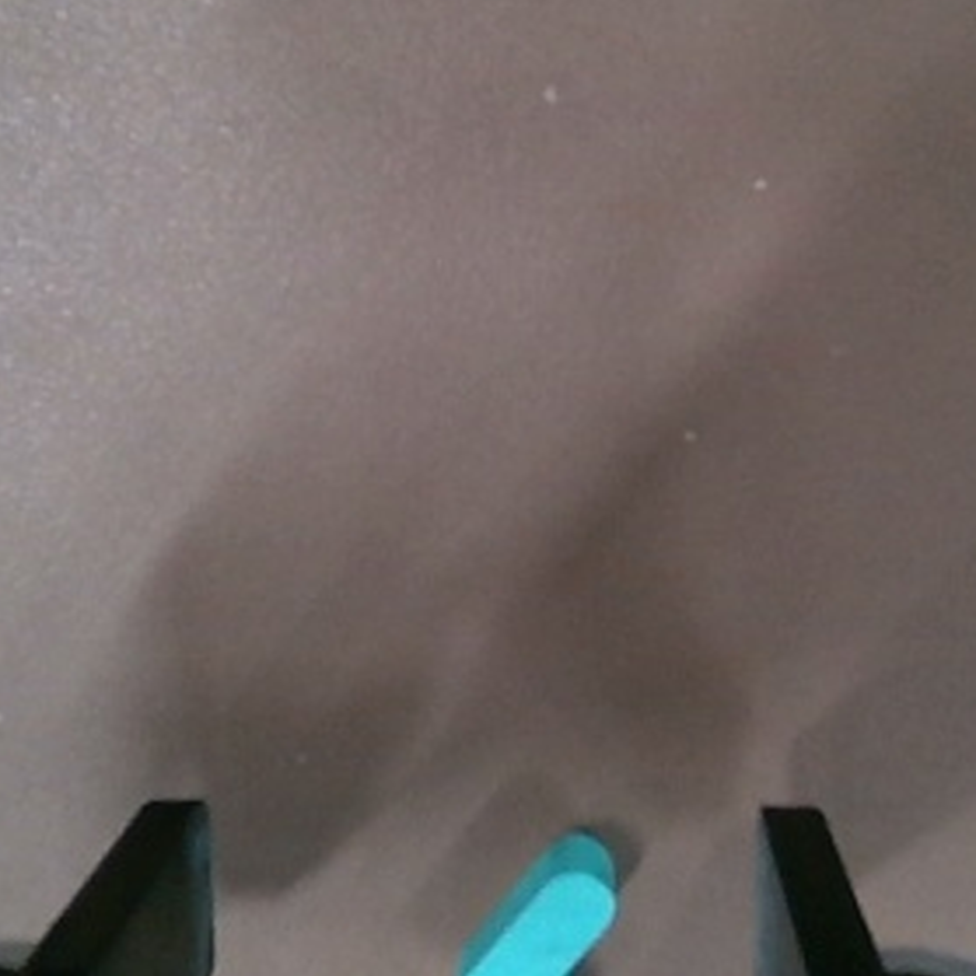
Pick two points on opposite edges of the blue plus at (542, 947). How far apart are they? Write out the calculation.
Actual size ≈ 1.2 cm
Edges: (481, 930), (582, 958)
Size in pixels = √((582 − 481)² + (958 − 930)²) = 105 px
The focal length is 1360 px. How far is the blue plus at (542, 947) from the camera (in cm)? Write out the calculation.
Depth = focal length × actual size ÷ size in pixels = 1360 × 1.2 ÷ 105 = 15.5 cm
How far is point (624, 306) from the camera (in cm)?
14.6
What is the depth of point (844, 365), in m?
0.15
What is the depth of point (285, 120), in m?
0.14
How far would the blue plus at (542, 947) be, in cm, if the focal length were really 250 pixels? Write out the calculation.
Depth = focal length × actual size ÷ size in pixels = 250 × 1.2 ÷ 105 = 2.9 cm
